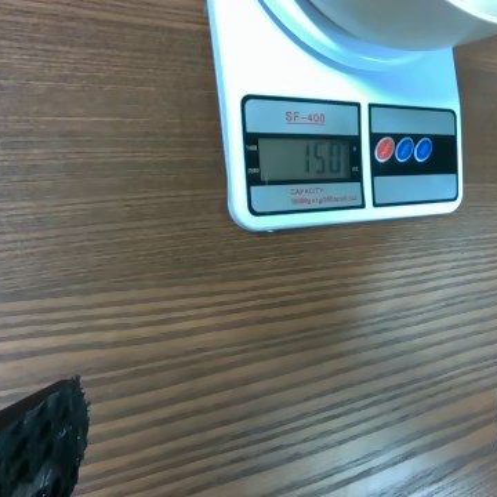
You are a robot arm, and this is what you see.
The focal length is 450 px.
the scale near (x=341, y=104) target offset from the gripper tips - Right: 0.8 in; up: 1.5 in; forward: 6.6 in.
